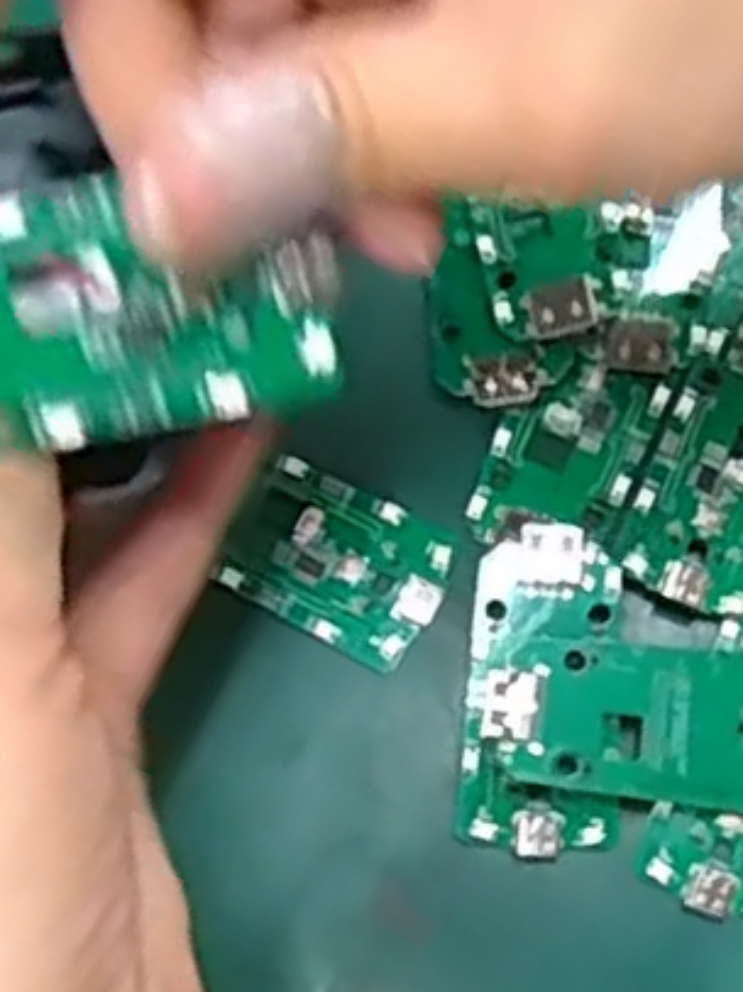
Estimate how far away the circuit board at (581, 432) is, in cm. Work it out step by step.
Edges: (659, 324), (481, 541)
Real span: about 5.8 cm
Apparent span = sqrt((659 - 481)^2 + (541 - 324)^2) = 281 px
Focal length: about 1470 px
Depth = focal length * real span / apparent span = 1470 * 5.8 / 281 = 30.3 cm
